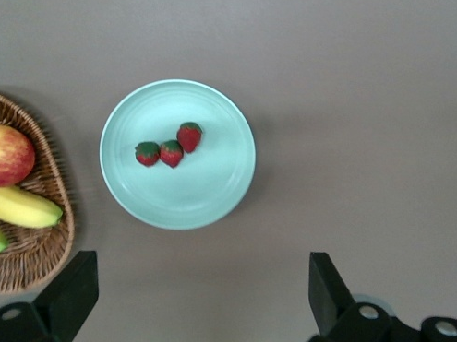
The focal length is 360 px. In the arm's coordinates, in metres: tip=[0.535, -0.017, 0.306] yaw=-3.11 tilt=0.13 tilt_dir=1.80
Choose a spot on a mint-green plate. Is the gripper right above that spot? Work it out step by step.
Mint-green plate: at (186, 196)
Spot straight below the gripper: (212, 120)
Error right in the picture ≈ -0.039 m
Error up in the picture ≈ -0.105 m
Picture right, in the arm's axes = (cos(yaw), sin(yaw)) = (cos(-3.11), sin(-3.11)) = (-1.000, -0.032)
Picture up, in the arm's axes = (-sin(yaw), cos(yaw)) = (0.032, -1.000)
Move = error right * picture right + error up * picture up = -0.039 * (-1.000, -0.032) + (-0.105) * (0.032, -1.000) = (0.036, 0.106) m
New position = tip + move = (0.535, -0.017) + (0.036, 0.106) = (0.571, 0.089) m
Distance to move = sqrt(0.036^2 + 0.106^2) = 0.112 m
Lined up (within 0.02 m)? 0.112 >= 0.02, so no
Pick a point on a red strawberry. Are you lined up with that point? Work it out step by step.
Red strawberry: at (190, 132)
Spot straight below the gripper: (212, 120)
Error right in the picture ≈ -0.027 m
Error up in the picture ≈ -0.008 m
Picture right, in the arm's axes = (cos(yaw), sin(yaw)) = (cos(-3.11), sin(-3.11)) = (-1.000, -0.032)
Picture up, in the arm's axes = (-sin(yaw), cos(yaw)) = (0.032, -1.000)
Move = error right * picture right + error up * picture up = -0.027 * (-1.000, -0.032) + (-0.008) * (0.032, -1.000) = (0.027, 0.009) m
New position = tip + move = (0.535, -0.017) + (0.027, 0.009) = (0.562, -0.008) m
Distance to move = sqrt(0.027^2 + 0.009^2) = 0.028 m
Lined up (within 0.02 m)? 0.028 >= 0.02, so no
